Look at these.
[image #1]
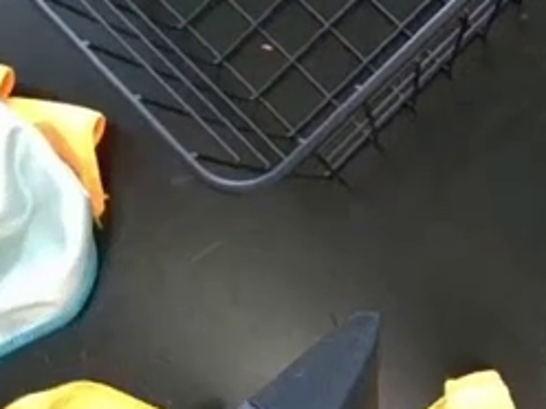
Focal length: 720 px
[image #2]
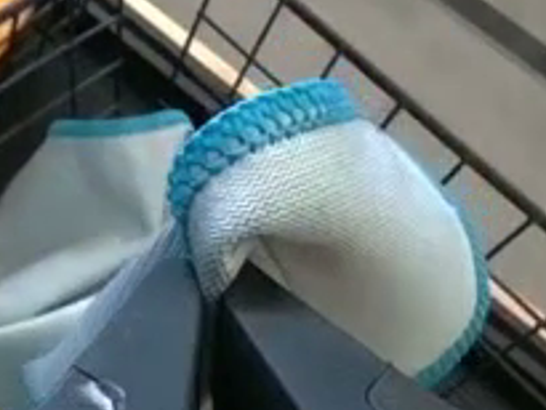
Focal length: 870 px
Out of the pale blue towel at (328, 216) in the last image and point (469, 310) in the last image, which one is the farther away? point (469, 310) in the last image
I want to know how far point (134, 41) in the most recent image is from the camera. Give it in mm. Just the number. 423
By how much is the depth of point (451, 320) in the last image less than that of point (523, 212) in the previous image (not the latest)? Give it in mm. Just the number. 210
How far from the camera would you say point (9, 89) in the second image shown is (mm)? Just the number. 405
